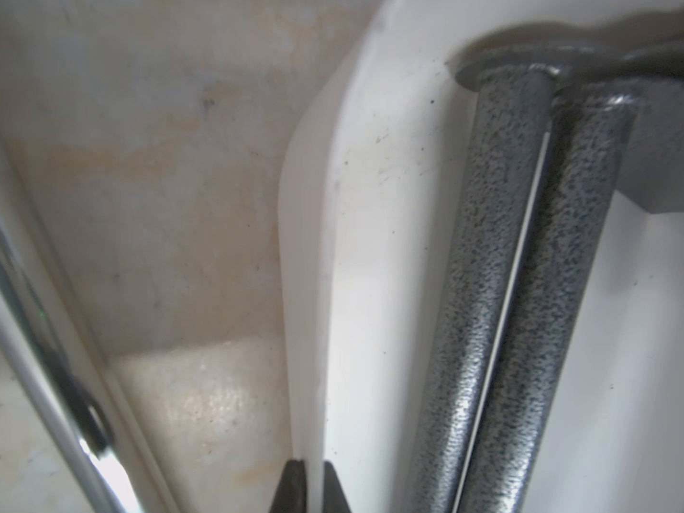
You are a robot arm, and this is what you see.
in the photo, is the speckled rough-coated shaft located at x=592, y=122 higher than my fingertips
yes
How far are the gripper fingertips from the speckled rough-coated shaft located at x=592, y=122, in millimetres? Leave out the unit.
124
